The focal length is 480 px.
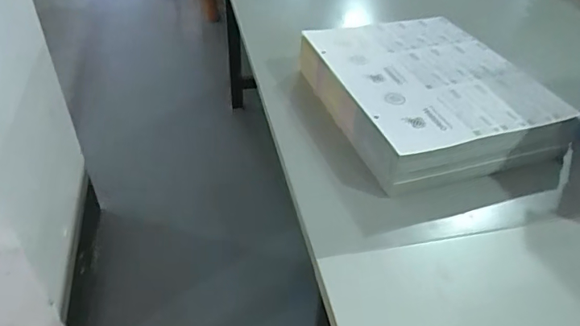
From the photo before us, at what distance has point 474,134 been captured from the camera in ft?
1.820

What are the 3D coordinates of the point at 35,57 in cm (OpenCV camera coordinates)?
(-57.2, -23.7, 109.2)

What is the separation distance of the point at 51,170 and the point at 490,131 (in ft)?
3.152

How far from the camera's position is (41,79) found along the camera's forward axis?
1.093 meters

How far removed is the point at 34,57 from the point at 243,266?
29.46 inches

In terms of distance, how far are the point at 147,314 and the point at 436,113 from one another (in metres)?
0.993

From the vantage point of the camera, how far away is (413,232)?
530 millimetres

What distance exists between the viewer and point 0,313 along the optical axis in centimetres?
98.6

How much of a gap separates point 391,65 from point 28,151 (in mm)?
836

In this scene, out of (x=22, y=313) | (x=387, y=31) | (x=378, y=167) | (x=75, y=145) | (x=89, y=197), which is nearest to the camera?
(x=378, y=167)

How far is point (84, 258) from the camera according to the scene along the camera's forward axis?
4.275 ft

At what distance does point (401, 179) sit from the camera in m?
0.545

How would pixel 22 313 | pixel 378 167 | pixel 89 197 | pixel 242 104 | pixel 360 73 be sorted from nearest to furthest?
pixel 378 167 < pixel 360 73 < pixel 22 313 < pixel 89 197 < pixel 242 104

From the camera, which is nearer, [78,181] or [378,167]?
[378,167]

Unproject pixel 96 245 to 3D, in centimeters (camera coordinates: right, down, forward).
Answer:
(-53.8, 22.8, 134.7)

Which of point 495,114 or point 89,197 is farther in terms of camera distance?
point 89,197

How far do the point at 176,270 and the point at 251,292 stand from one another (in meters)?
0.226

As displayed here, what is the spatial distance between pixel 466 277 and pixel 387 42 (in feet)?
1.198

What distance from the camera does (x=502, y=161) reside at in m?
0.587

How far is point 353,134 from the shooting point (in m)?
0.633

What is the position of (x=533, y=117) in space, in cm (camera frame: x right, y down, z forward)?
(30.0, -5.6, 58.2)

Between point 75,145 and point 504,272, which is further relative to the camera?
point 75,145

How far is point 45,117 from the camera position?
109.2cm
